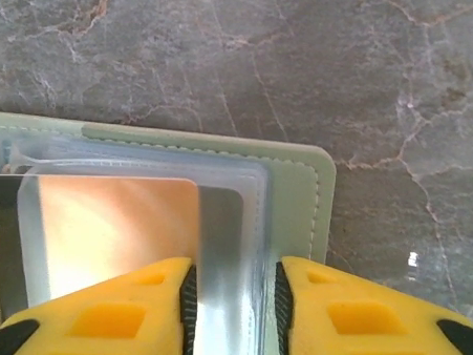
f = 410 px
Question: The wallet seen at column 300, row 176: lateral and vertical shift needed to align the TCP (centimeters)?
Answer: 1.4 to the right; 2.3 up

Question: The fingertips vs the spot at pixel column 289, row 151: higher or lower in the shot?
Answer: lower

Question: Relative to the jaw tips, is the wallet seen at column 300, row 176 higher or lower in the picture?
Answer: higher

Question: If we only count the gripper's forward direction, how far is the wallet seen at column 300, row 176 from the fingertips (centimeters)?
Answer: 0.6

